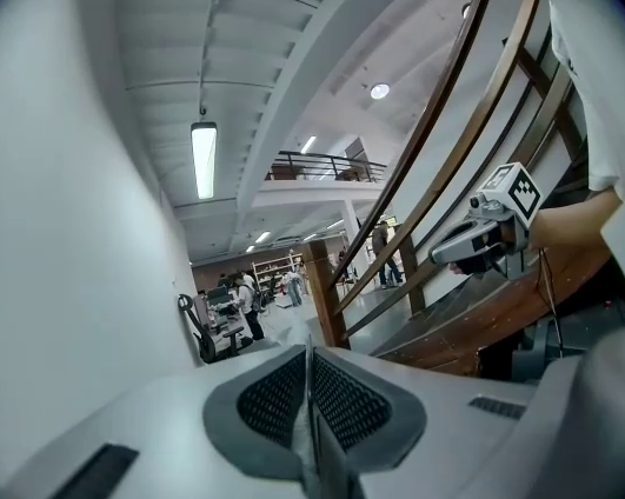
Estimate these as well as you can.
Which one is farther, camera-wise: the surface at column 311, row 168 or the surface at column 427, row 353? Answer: The surface at column 311, row 168
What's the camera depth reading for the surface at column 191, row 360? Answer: 130 cm
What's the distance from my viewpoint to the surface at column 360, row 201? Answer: 457 cm
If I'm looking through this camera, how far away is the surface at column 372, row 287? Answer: 428 cm
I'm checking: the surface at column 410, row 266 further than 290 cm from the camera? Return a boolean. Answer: False
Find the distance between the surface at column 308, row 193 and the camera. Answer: 363 cm
